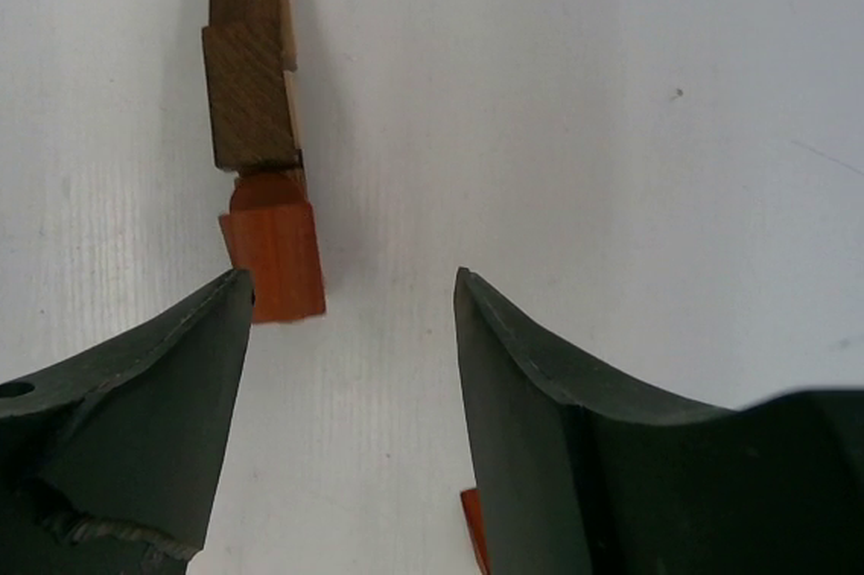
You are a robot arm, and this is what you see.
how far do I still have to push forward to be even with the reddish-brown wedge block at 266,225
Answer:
Roughly 5.1 centimeters.
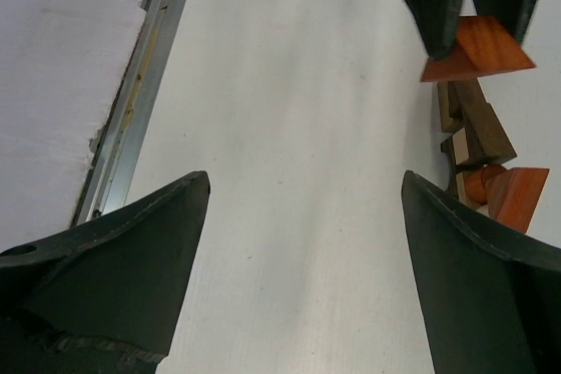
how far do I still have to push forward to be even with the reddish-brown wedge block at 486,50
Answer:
Roughly 6.3 centimeters.
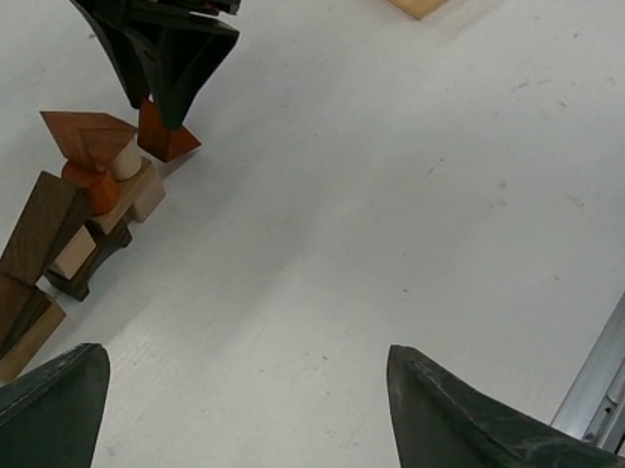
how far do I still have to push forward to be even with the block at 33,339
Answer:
Roughly 13.4 centimeters.
